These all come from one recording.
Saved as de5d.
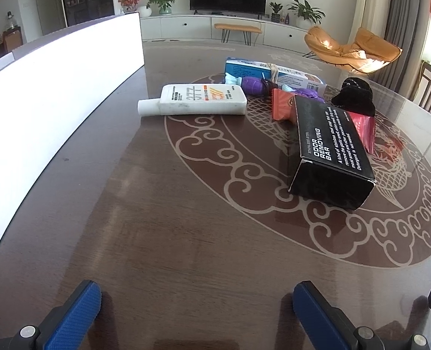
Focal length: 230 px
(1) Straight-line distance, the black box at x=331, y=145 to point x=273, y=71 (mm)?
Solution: A straight line from the black box at x=331, y=145 to point x=273, y=71 would be 180 mm long.
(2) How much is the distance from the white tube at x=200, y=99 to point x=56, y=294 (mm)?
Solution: From the white tube at x=200, y=99 to point x=56, y=294 it is 209 mm.
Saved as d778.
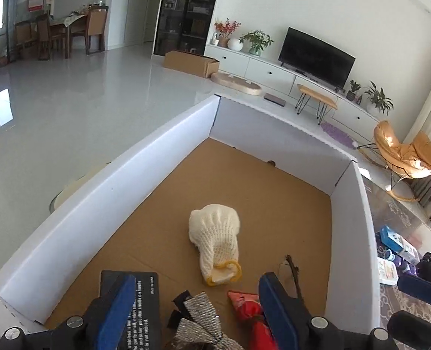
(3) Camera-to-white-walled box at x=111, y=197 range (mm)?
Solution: The white-walled box at x=111, y=197 has a depth from the camera of 231 mm.
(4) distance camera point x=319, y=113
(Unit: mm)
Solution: Seen from the camera, point x=319, y=113 lies at a depth of 2629 mm.
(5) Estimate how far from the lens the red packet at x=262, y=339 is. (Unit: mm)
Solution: The picture puts the red packet at x=262, y=339 at a depth of 170 mm.
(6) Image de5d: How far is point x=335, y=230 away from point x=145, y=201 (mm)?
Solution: A straight line from point x=335, y=230 to point x=145, y=201 would be 133 mm long.
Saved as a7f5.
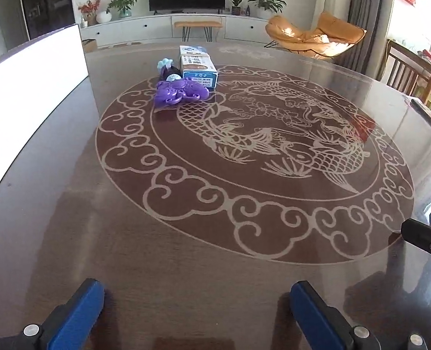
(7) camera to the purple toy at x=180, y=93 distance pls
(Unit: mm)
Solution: The purple toy at x=180, y=93 lies at roughly 236 mm from the camera.
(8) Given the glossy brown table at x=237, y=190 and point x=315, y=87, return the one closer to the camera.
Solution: Of the glossy brown table at x=237, y=190 and point x=315, y=87, the lower depth value goes to the glossy brown table at x=237, y=190.
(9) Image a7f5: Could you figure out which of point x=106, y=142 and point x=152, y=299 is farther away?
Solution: Comparing point x=152, y=299 and point x=106, y=142, the more distant object is point x=106, y=142.
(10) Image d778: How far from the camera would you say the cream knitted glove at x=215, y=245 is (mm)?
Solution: The distance from the camera to the cream knitted glove at x=215, y=245 is 258 mm.
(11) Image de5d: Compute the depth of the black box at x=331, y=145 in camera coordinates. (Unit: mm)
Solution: The range from the camera to the black box at x=331, y=145 is 152 mm.
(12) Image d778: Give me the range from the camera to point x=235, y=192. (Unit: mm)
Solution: The range from the camera to point x=235, y=192 is 383 mm.
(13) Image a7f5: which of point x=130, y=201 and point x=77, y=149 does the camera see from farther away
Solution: Of point x=130, y=201 and point x=77, y=149, the one with the larger depth is point x=77, y=149.
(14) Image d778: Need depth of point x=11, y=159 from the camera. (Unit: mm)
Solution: From the lens, point x=11, y=159 is about 1105 mm away.
